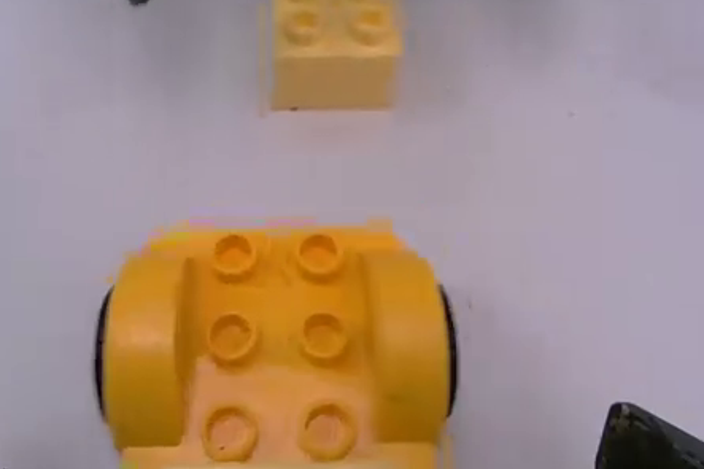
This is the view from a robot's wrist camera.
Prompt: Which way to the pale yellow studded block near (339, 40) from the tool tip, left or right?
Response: right

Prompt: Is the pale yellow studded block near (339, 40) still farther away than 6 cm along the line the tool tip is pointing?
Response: Yes.

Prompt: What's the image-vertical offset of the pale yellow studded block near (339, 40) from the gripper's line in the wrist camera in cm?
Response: 4.4 up

